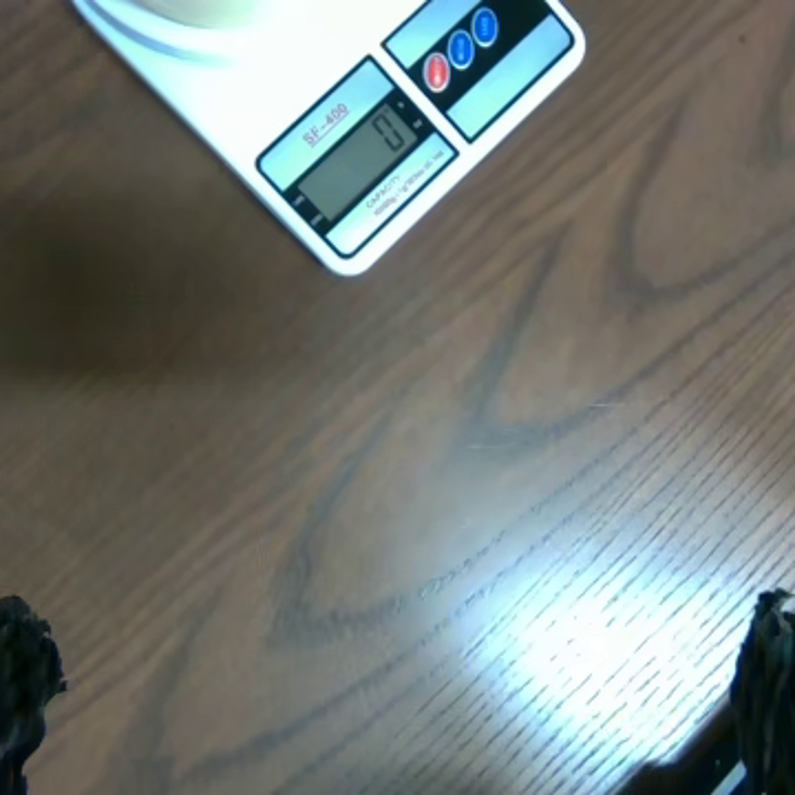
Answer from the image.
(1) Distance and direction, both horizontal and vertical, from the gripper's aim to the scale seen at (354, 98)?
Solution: Slide 0.8 inches left and 2.1 inches up.
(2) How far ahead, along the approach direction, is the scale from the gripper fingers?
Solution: 9.8 inches more.
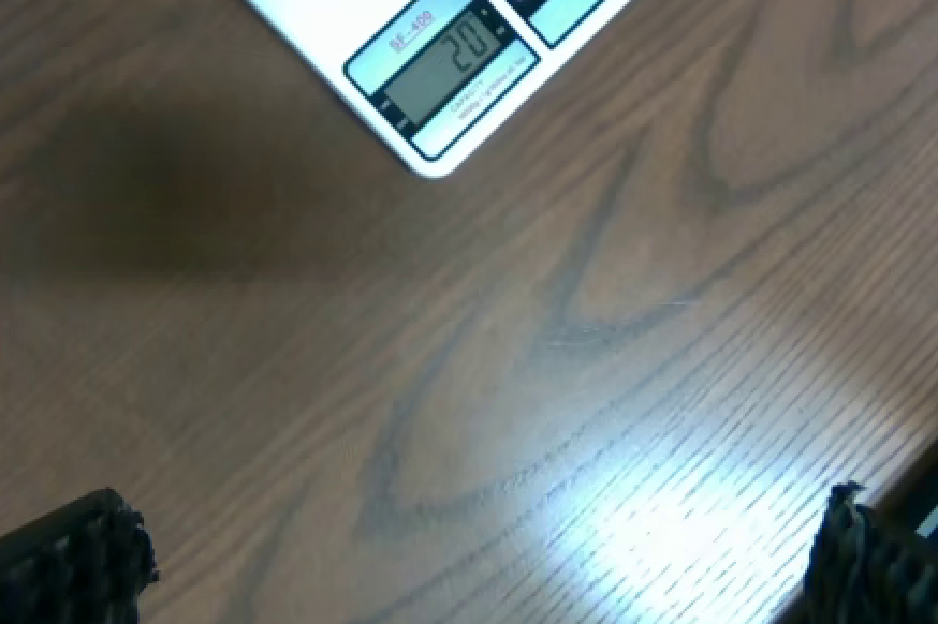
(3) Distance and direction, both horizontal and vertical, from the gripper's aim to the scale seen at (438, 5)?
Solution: Slide 0.8 inches left and 2.1 inches up.
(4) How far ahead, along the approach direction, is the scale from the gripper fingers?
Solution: 9.8 inches more.
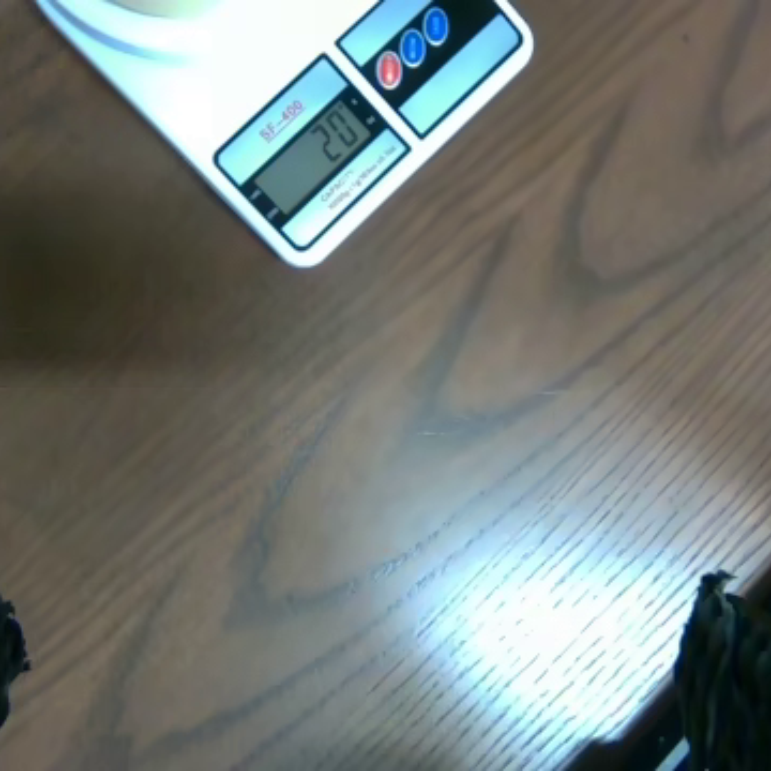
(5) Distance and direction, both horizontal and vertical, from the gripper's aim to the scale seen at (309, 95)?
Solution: Slide 0.8 inches left and 2.1 inches up.
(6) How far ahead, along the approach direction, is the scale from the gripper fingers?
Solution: 9.8 inches more.
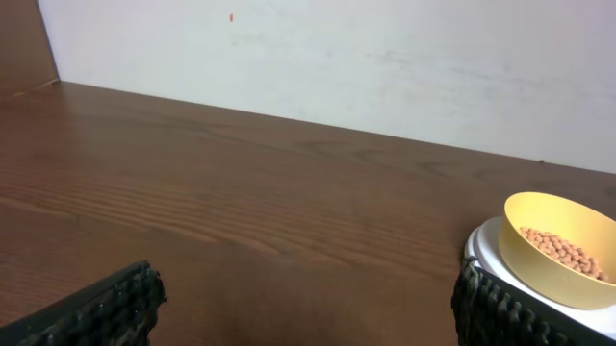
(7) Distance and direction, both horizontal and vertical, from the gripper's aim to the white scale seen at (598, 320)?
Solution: Slide 9.5 inches right and 6.0 inches down.
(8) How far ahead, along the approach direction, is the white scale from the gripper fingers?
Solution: 4.3 inches more.
